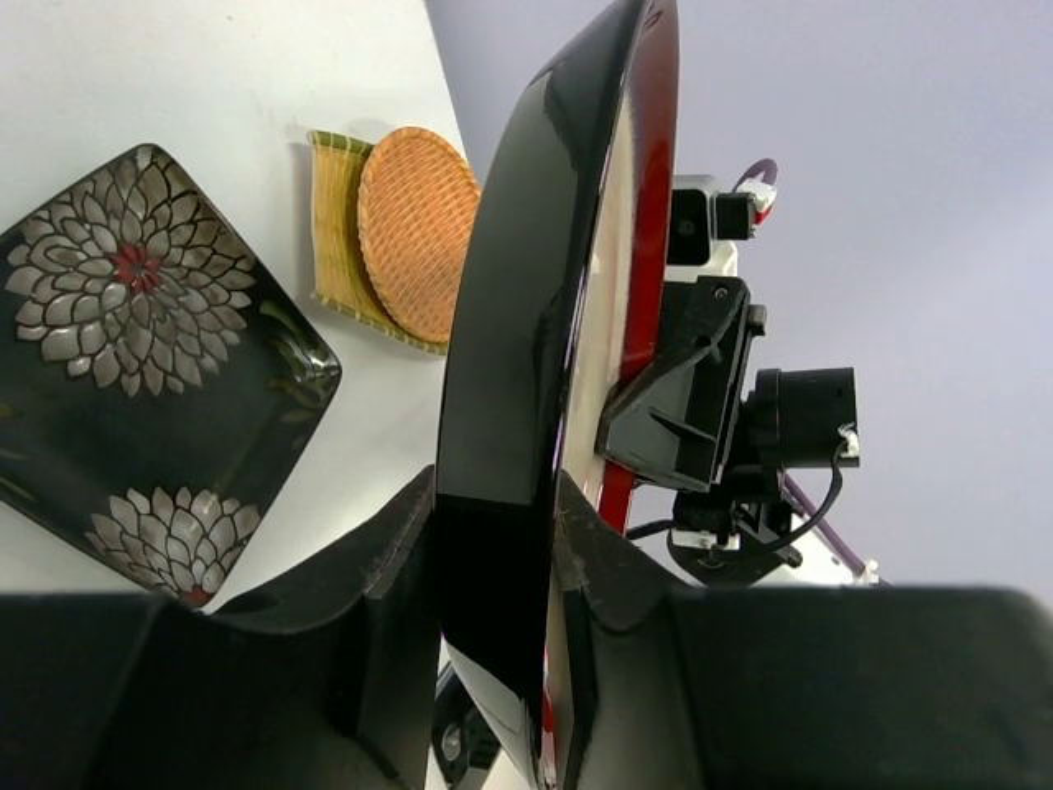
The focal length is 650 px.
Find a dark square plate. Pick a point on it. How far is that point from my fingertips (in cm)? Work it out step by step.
Where the fingertips would meet: at (495, 478), depth ≈ 14.9 cm
Dark square plate: at (170, 385), depth ≈ 35.8 cm
Forward = object depth − fingertip depth = 35.8 − 14.9 = 20.9 cm
Right of the fingertips ≈ -19.0 cm
Down from the fingertips ≈ -2.8 cm
Total distance = √(forward² + right² + down²) = √(20.9² + (-19.0)² + (-2.8)²) = 28.4 cm
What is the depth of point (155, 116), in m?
0.372
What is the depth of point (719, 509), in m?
0.379
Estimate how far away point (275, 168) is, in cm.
44.9
